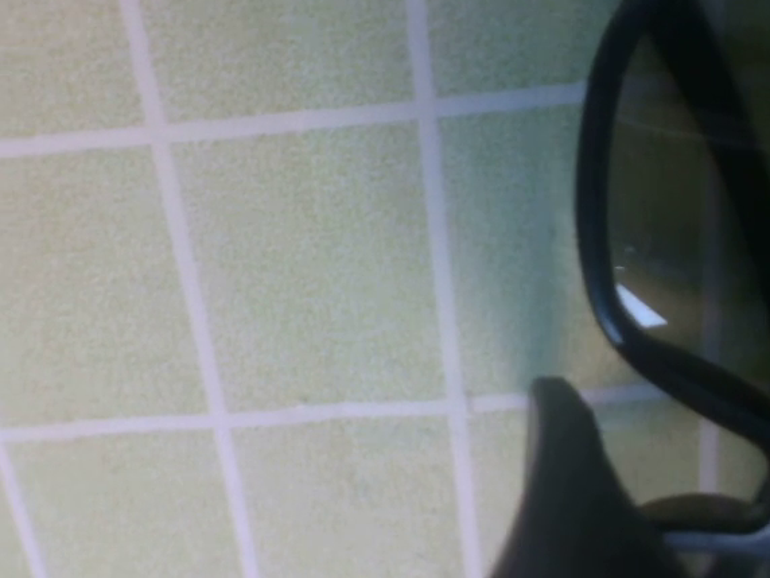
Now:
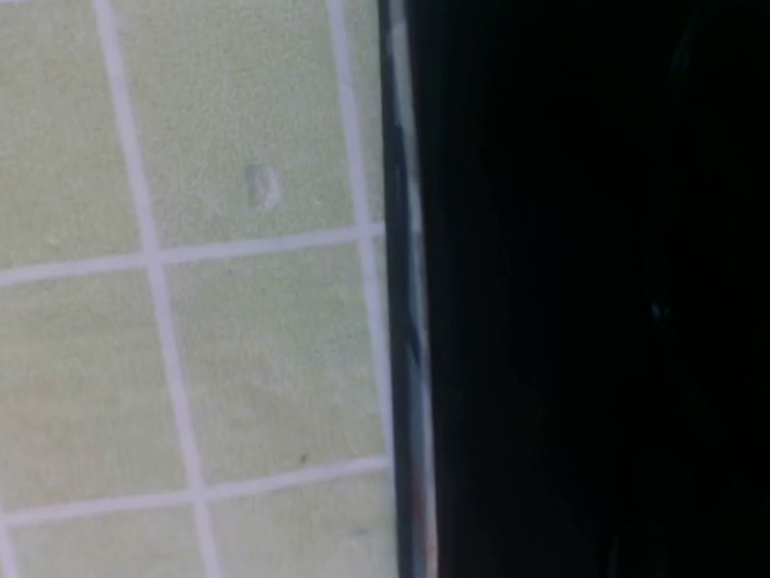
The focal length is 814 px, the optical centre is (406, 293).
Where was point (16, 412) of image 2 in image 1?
out of view
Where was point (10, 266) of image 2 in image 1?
out of view
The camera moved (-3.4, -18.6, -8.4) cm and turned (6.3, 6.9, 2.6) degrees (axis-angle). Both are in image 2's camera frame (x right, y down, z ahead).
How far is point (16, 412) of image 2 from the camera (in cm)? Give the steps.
Match in image 1: out of view, so can't triangulate
Depth by eye ≈ 15.5 cm
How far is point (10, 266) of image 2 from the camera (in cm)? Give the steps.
Match in image 1: out of view, so can't triangulate
Depth by eye ≈ 14.8 cm
